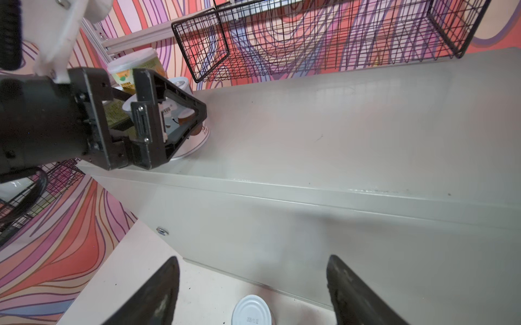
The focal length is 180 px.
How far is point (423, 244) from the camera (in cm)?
14.2
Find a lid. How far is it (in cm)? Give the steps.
Position in the image: (252, 312)
Edges: (234, 309), (269, 309)
Size in the image = 269 − 234 = 35 px
Real size ≈ 6.8 cm
Depth = focal length × real size / size in the image = 180 × 6.8 / 35 = 35.0 cm
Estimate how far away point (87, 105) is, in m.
0.122
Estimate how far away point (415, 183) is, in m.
0.121
